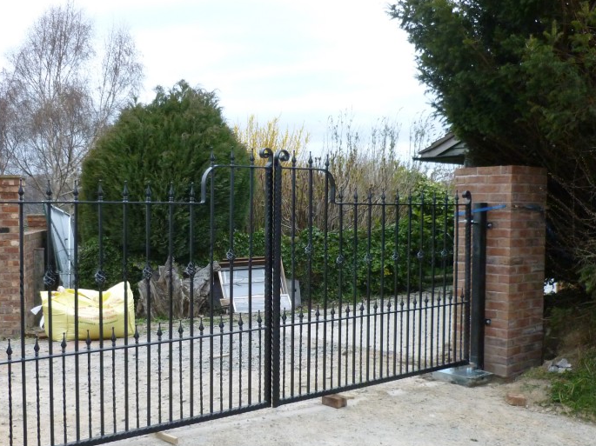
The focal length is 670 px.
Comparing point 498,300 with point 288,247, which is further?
point 288,247

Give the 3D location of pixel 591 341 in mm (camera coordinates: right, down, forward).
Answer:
(2524, 1029, 5983)

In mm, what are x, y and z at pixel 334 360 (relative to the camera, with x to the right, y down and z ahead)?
(375, 1434, 6968)

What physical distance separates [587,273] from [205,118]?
665 cm

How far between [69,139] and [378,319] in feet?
45.5

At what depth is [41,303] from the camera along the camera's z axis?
8.62 m

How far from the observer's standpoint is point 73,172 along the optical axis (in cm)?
2014

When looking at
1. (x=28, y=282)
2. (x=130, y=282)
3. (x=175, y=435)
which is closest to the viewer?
(x=175, y=435)

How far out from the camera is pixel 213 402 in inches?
199

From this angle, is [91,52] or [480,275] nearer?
[480,275]

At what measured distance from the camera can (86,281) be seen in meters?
10.5

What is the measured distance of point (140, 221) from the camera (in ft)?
33.2

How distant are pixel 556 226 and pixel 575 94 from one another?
172 centimetres

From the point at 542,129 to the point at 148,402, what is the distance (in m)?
3.80

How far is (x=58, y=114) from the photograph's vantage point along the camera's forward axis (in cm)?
2006

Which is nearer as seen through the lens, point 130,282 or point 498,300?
point 498,300

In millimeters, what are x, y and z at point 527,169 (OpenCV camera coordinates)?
(1927, -443, 5848)

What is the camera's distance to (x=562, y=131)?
209 inches

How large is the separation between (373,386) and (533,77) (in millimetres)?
2726

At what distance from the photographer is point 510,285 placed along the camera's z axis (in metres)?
5.74

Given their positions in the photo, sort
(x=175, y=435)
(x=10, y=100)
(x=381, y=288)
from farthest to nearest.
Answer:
1. (x=10, y=100)
2. (x=381, y=288)
3. (x=175, y=435)

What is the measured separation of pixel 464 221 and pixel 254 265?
4.68m

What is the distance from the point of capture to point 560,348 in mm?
6248
